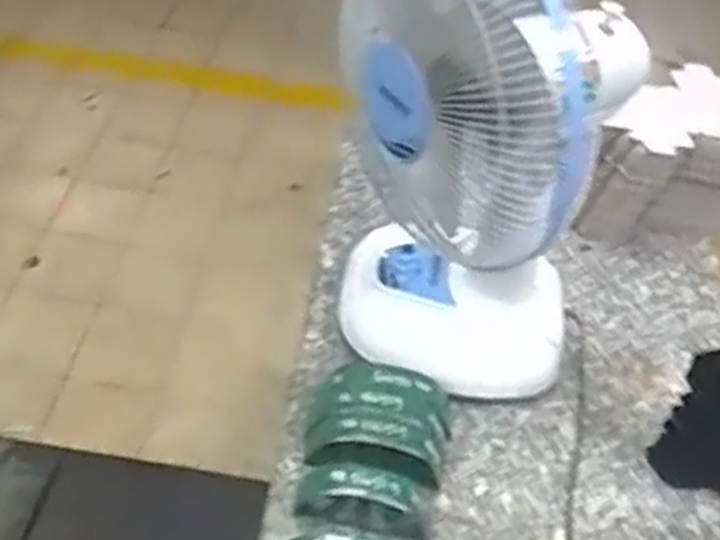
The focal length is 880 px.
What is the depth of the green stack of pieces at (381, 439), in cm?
91.1
